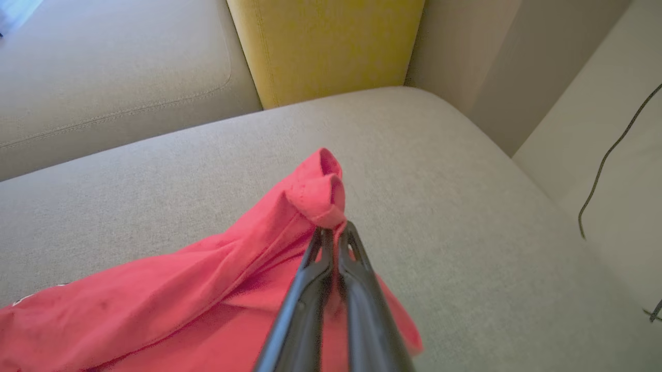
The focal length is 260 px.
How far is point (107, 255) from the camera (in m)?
0.222
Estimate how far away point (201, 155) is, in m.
0.296
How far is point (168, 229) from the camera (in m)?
0.236
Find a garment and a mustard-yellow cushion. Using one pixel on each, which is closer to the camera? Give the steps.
Garment: at (173, 311), depth ≈ 16.1 cm
Mustard-yellow cushion: at (327, 47), depth ≈ 41.3 cm
Comparison: 16.1 < 41.3
Answer: garment
